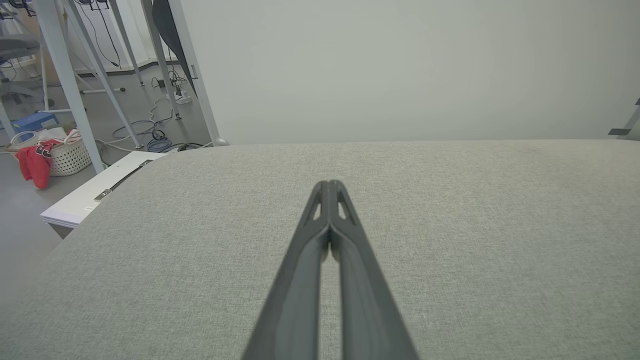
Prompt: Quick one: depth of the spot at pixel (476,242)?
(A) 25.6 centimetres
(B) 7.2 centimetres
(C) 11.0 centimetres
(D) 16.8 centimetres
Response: A

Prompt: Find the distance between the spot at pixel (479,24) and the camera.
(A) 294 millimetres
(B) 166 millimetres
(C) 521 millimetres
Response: C

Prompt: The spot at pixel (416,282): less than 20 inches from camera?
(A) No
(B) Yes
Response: B

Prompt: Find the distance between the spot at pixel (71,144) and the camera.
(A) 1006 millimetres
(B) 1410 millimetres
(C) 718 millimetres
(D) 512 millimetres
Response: A

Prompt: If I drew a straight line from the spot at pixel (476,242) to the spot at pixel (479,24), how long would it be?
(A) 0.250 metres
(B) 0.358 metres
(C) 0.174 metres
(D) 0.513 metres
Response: D

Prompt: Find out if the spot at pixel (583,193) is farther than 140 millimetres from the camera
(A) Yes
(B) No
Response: A

